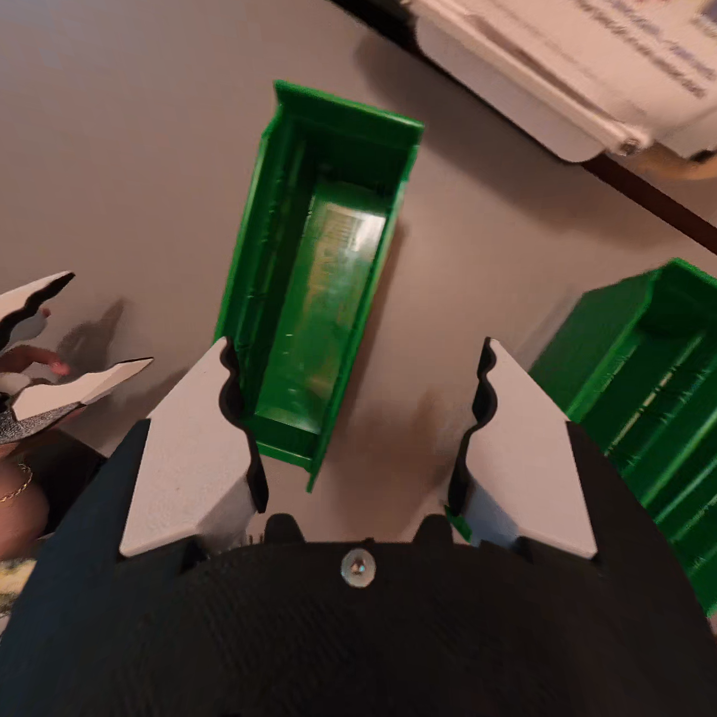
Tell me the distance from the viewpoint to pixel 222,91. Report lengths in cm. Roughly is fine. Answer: The camera is 32 centimetres from pixel 222,91.
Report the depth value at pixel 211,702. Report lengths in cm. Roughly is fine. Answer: That's 4 centimetres.
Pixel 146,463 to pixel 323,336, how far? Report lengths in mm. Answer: About 261 millimetres apart.
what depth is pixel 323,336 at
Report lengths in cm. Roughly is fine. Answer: Somewhere near 33 centimetres.
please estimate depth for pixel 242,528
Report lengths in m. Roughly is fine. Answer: Pixel 242,528 sits about 0.07 metres away.
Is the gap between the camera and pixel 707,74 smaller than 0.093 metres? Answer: No
